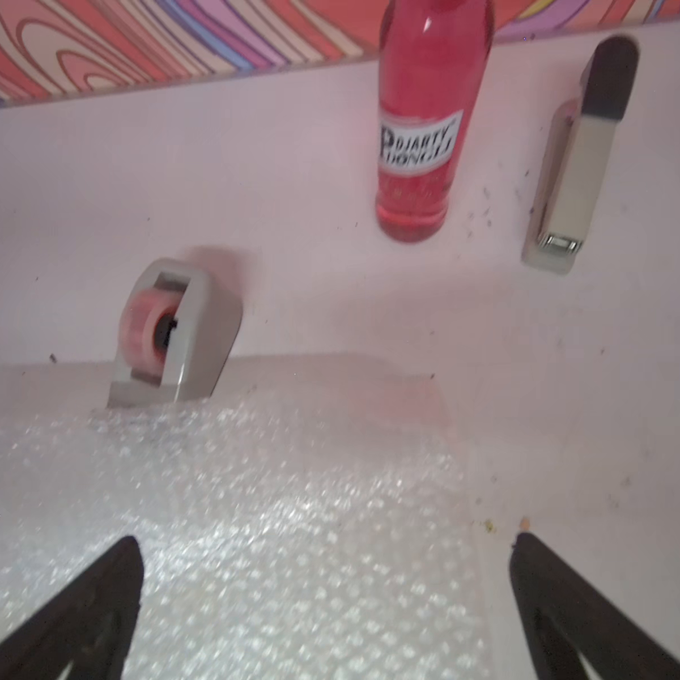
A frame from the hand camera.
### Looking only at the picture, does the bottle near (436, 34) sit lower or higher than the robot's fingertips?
higher

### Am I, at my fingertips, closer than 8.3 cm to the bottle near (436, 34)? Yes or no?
no

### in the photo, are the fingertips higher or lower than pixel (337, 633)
higher

